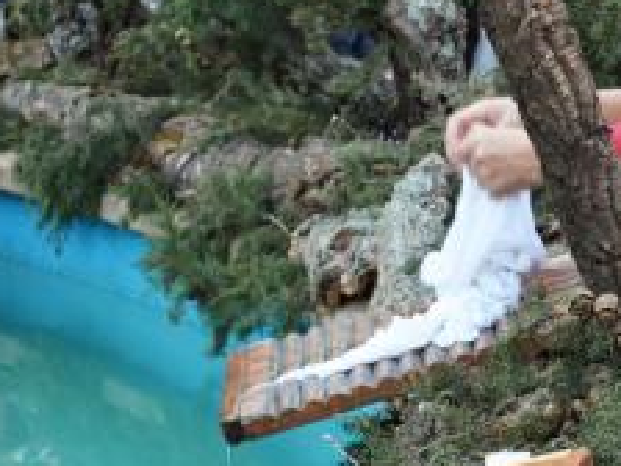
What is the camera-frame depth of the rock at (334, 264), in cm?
638.3
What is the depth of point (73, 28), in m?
9.211
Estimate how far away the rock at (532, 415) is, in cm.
426.2
